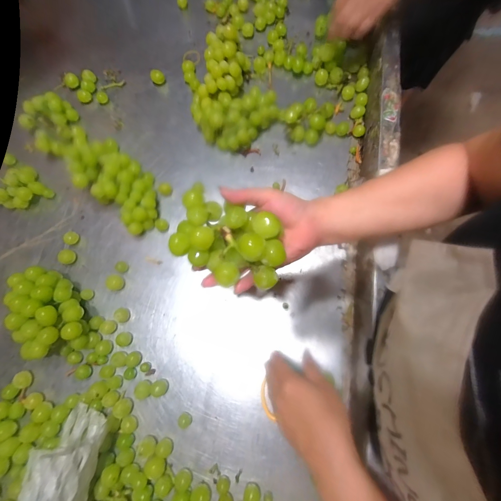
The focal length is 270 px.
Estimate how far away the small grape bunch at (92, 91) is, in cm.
60.2
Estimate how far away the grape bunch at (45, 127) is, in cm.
56.7
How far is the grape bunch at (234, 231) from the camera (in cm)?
27.3
